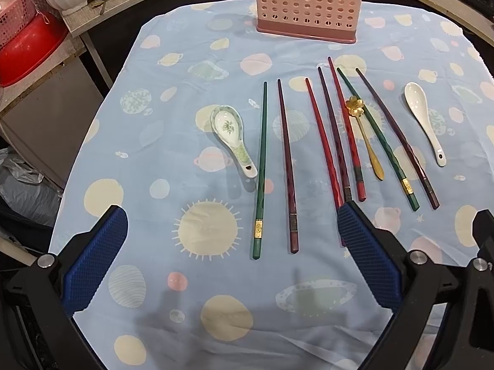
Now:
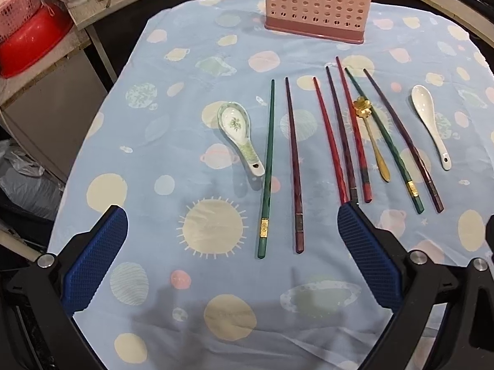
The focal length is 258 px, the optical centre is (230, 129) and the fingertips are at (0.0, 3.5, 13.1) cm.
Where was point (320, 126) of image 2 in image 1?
[313, 126]
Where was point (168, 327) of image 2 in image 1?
[166, 328]
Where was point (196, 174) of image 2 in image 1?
[191, 177]
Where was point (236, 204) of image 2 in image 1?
[231, 206]
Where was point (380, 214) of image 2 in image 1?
[374, 212]
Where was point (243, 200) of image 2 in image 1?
[237, 202]
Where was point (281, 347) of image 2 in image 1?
[278, 347]
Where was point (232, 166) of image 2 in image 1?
[226, 168]
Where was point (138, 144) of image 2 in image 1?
[133, 149]
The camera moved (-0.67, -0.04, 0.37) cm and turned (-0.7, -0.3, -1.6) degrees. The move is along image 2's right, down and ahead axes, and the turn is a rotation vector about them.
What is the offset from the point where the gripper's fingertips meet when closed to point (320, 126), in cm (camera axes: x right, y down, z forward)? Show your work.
In image 1: (313, 126)
Lens distortion: small
Without the rotation = (313, 126) rotated by (0.7, 0.3, 1.6) degrees = (315, 125)
Disparity in x = 315 - 320 = -5 px, too small to triangulate
Depth by eye ≈ 30.8 cm
Right of the camera ≈ 11.3 cm
Down from the camera ≈ -0.3 cm
From the fingertips = (right, down, depth) - fingertips = (11.3, -0.3, 30.8) - (0.0, 3.5, 13.1) = (11.3, -3.8, 17.7) cm
Between the fingers? no
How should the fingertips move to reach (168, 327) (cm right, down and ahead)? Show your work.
In image 1: (166, 328)
Lens distortion: too large to triangulate
Depth by eye ≈ 18.2 cm
Right of the camera ≈ -5.7 cm
Down from the camera ≈ 18.4 cm
From the fingertips = (right, down, depth) - fingertips = (-5.7, 18.4, 18.2) - (0.0, 3.5, 13.1) = (-5.7, 14.9, 5.1) cm
Between the fingers? no
